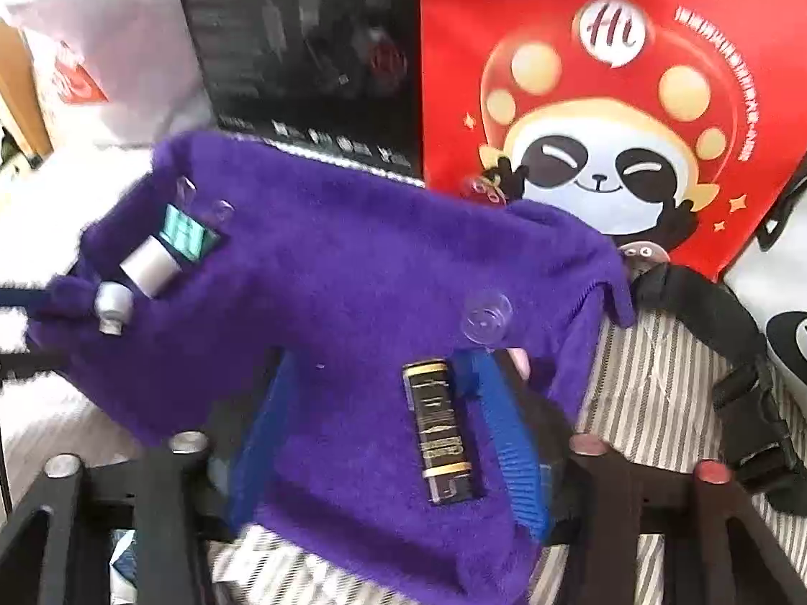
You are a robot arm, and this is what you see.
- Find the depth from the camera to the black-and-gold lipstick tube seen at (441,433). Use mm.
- About 206 mm
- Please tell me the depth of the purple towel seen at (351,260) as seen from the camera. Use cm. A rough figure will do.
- About 29 cm
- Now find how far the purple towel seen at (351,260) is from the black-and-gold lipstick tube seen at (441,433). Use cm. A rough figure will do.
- About 13 cm
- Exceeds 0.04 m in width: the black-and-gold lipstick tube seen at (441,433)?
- No
